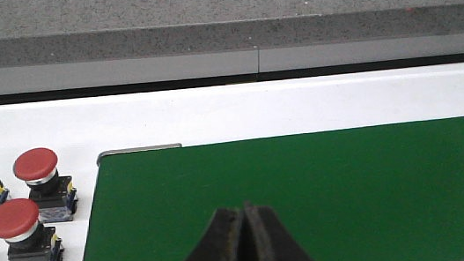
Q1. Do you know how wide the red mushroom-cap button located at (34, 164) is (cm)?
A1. Somewhere near 3.7 centimeters.

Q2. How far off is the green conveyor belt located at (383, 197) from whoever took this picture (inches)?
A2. Depth: 14.1 inches.

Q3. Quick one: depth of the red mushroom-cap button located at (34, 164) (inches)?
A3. Estimated at 15.5 inches.

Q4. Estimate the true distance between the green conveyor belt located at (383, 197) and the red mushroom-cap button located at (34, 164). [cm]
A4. Roughly 30.7 centimeters.

